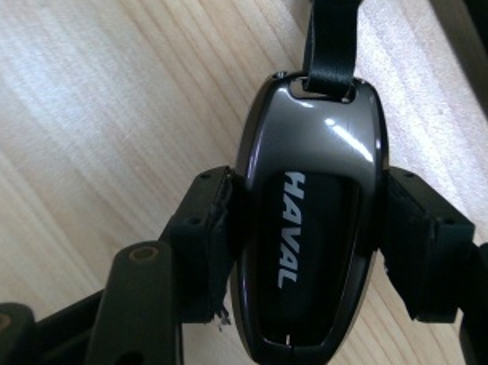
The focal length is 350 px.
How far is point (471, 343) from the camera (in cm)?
6.5
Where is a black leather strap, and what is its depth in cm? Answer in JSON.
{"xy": [332, 36], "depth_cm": 7.9}
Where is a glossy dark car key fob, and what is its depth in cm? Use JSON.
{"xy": [317, 141], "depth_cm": 8.1}
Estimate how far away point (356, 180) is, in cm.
8.2
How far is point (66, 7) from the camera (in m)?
0.113
